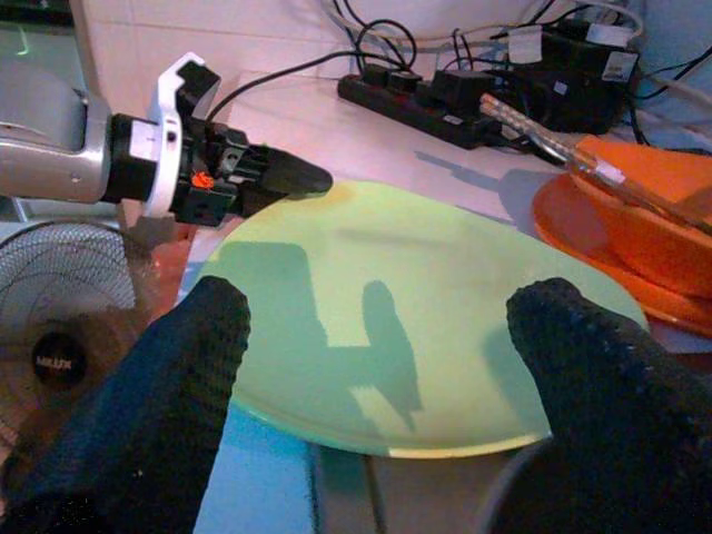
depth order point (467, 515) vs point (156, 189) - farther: point (156, 189)
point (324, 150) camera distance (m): 0.459
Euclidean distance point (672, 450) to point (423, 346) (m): 0.155
